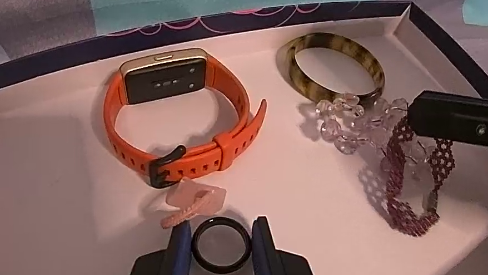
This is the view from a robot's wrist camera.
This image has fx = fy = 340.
If this photo were mirrored side-to-side, on which side of centre would the orange watch be: right or left? right
Sharing only one half of the picture, right or left, which half would mostly show the orange watch? left
